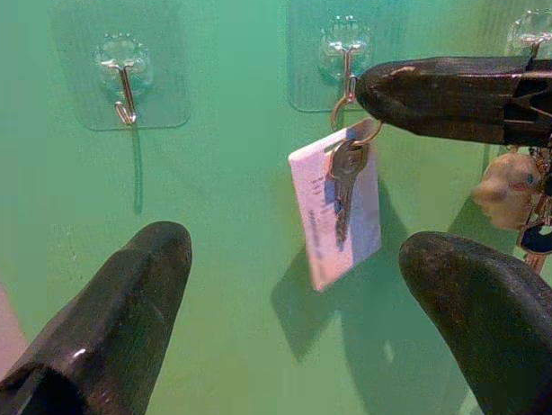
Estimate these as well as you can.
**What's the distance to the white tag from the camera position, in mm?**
183 millimetres

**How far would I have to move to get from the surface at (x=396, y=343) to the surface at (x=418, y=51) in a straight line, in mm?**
192 millimetres

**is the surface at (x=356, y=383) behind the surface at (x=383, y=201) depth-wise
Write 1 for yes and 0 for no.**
1

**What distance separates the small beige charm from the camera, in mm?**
173 millimetres

